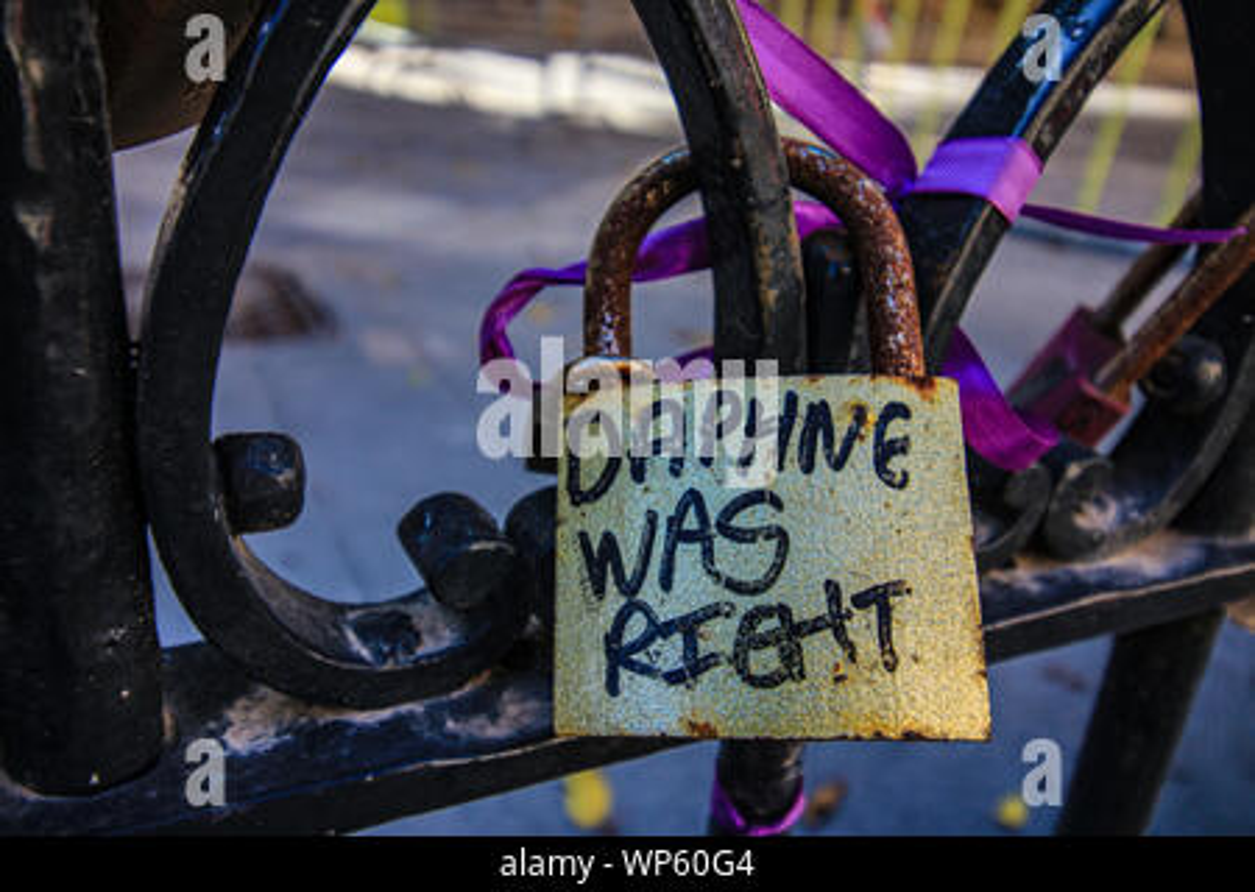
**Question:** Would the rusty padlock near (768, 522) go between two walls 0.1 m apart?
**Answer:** yes

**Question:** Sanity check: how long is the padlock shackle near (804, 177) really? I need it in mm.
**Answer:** around 40 mm

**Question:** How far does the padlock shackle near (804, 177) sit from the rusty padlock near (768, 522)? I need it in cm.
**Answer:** They're about 4.5 cm apart.

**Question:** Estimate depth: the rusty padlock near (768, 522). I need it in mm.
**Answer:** Somewhere near 199 mm.

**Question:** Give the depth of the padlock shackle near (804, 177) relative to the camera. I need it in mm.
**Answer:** 210 mm, roughly.

